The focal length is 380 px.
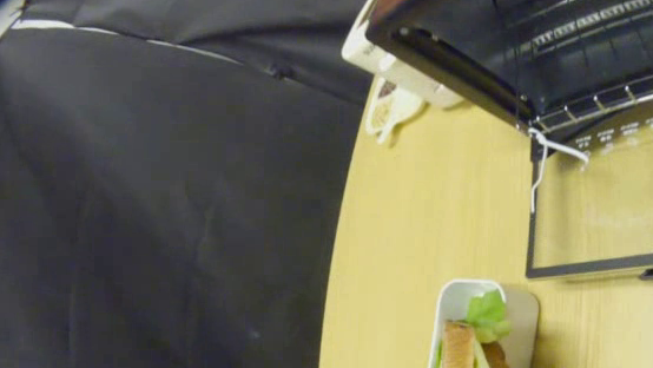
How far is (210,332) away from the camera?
32.61 inches

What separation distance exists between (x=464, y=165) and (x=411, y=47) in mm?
210

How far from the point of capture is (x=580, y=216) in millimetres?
238

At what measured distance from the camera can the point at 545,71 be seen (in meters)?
0.279

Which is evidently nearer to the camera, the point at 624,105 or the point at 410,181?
the point at 624,105

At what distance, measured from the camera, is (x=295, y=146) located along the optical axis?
0.944m

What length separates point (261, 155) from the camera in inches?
36.05

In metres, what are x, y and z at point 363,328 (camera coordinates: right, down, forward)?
(0.043, 0.220, 0.476)

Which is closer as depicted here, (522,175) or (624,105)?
(624,105)

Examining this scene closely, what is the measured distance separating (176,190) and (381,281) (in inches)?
23.16

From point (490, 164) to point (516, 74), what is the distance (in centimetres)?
12.5

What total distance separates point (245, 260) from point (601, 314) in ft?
2.601

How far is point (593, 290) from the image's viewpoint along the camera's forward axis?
20.3cm

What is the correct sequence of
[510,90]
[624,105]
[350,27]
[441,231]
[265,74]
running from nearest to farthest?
1. [624,105]
2. [510,90]
3. [441,231]
4. [350,27]
5. [265,74]

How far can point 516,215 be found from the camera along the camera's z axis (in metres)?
0.304

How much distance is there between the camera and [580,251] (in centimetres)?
22.6

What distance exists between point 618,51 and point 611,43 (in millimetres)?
12

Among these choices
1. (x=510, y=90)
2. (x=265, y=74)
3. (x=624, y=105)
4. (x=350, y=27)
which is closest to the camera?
(x=624, y=105)

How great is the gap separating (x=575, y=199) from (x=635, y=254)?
0.076 meters

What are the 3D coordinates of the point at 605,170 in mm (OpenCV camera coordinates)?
(205, -23, 233)

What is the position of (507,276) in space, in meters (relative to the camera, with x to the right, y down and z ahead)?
(0.151, 0.088, 0.284)

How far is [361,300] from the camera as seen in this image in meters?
0.509

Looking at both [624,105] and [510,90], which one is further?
[510,90]
